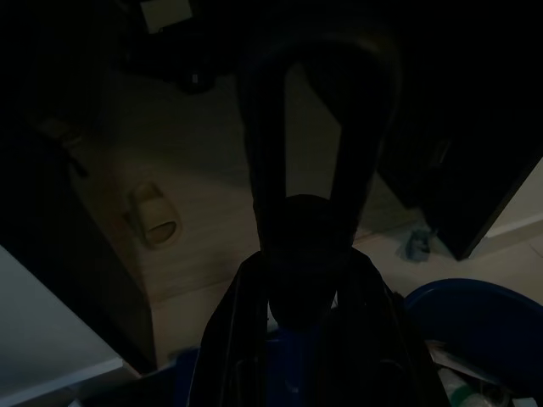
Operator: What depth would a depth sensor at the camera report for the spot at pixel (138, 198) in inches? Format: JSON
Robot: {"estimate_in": 36.4}
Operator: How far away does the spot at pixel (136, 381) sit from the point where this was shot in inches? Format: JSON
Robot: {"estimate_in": 25.9}
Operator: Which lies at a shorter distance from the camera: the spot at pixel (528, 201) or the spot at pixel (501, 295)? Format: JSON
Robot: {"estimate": "spot at pixel (501, 295)"}
